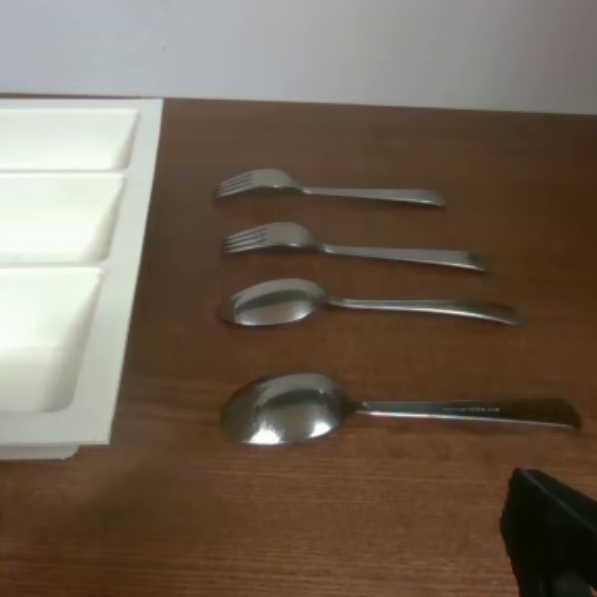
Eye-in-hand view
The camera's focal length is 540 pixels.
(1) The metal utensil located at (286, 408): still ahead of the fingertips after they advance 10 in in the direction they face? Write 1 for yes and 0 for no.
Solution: 0
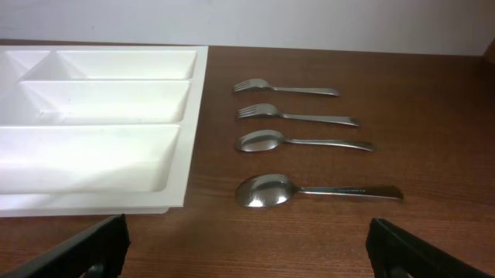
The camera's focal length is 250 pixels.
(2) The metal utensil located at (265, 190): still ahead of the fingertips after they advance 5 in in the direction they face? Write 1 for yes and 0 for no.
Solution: 1
